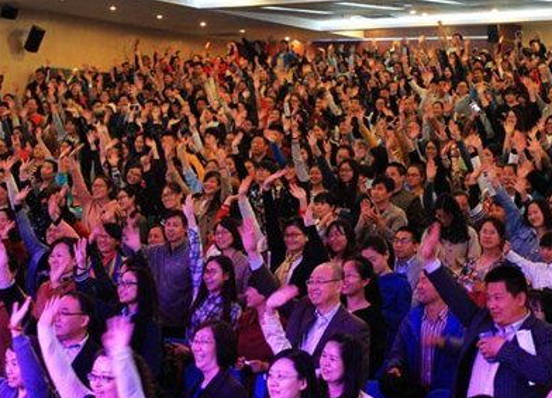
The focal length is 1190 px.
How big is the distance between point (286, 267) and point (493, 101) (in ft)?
19.8

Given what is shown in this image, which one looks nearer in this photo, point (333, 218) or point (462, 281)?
point (462, 281)

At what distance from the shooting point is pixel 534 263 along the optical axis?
6158 mm

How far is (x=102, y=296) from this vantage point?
20.5 feet

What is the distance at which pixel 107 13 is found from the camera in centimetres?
2092

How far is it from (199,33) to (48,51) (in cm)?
421

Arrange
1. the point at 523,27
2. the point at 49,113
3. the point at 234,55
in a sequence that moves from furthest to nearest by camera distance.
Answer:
the point at 523,27, the point at 234,55, the point at 49,113

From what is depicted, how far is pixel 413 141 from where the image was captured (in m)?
10.0

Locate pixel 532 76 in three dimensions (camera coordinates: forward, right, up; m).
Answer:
(13.01, 2.82, 1.35)

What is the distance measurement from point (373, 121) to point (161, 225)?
559 centimetres

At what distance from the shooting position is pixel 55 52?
2121 centimetres

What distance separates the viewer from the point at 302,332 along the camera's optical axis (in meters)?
5.24

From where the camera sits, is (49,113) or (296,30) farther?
(296,30)

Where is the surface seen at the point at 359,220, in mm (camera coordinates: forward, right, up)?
(7498, 527, -133)

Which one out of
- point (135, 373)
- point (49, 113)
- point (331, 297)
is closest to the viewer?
point (135, 373)

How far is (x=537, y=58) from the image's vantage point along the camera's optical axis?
1451 cm

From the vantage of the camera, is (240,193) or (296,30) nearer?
(240,193)

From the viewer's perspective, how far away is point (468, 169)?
923 centimetres

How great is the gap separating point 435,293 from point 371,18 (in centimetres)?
1886

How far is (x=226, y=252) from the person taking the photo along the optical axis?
6598 millimetres

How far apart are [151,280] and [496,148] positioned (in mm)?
4497

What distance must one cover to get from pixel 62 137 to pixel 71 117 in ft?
0.78

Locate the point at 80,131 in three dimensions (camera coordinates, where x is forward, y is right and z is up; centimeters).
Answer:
(1161, -188, 65)
